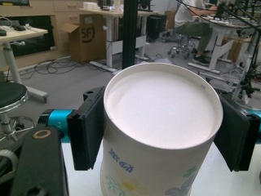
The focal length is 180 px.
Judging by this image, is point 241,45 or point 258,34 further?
point 241,45

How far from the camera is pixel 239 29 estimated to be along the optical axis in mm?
1296

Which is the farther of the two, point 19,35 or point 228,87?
point 228,87

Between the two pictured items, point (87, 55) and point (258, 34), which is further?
point (87, 55)

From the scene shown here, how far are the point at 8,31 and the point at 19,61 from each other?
1116 mm

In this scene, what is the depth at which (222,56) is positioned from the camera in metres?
3.069

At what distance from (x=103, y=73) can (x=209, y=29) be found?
1.819 meters

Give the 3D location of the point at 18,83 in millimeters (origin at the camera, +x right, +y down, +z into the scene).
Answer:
(-680, -87, 1106)

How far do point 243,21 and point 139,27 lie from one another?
1699 mm

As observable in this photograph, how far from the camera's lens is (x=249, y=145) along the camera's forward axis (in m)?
0.067

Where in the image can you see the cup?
(162, 122)

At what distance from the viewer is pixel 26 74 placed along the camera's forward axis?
219.0 centimetres

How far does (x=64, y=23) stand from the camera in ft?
8.431

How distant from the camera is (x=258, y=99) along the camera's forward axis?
1964mm

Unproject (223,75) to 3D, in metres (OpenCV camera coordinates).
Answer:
(1.338, -0.321, 2.460)

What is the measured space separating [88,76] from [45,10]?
1029mm

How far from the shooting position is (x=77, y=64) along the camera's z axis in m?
2.582

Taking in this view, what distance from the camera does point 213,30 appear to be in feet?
9.098
